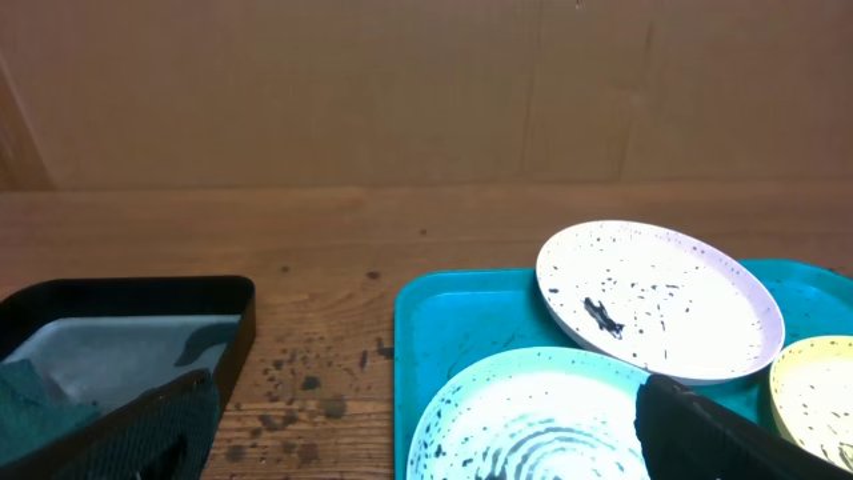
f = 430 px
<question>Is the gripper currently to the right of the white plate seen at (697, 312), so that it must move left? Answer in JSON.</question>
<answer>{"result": false}</answer>
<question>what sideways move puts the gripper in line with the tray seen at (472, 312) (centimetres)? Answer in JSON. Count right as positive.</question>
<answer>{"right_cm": 3.8}</answer>
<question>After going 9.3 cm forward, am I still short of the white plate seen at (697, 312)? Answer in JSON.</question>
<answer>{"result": true}</answer>
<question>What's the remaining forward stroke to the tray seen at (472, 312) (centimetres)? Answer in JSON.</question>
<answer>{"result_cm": 23.4}</answer>
